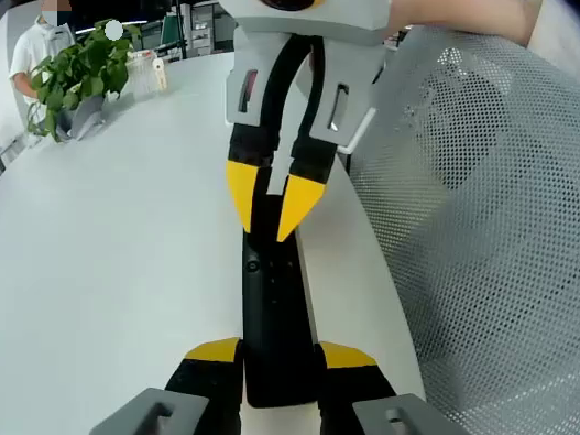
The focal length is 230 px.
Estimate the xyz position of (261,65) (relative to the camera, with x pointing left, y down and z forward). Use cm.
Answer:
(1.5, -8.3, 10.7)

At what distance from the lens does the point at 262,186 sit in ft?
0.448

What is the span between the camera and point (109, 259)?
15.5cm

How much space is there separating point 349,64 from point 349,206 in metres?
0.133

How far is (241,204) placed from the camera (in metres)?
0.137

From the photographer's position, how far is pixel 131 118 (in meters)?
0.383

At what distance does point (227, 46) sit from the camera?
456.6 cm

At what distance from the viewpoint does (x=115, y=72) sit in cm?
36.0

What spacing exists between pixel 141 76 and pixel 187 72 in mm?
357

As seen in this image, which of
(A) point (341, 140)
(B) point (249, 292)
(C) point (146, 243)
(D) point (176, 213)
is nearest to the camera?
(A) point (341, 140)

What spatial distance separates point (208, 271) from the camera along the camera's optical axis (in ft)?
0.516

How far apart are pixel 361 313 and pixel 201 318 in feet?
0.343

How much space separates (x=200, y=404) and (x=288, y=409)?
77 mm

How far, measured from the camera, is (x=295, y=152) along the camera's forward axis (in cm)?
11.9

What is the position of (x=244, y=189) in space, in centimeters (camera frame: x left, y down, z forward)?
(2.6, -1.6, 13.2)

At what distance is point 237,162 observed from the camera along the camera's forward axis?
12.7cm

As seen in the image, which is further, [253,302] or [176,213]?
[176,213]

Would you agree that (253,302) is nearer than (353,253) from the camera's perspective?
Yes

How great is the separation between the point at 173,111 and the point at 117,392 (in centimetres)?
44.9

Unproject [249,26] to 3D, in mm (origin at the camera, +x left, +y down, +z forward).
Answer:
(21, -103, 93)

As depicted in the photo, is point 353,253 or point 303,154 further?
point 353,253

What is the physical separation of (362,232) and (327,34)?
0.490 ft

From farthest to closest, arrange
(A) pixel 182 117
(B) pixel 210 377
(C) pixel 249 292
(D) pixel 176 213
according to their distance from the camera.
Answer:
1. (A) pixel 182 117
2. (D) pixel 176 213
3. (C) pixel 249 292
4. (B) pixel 210 377
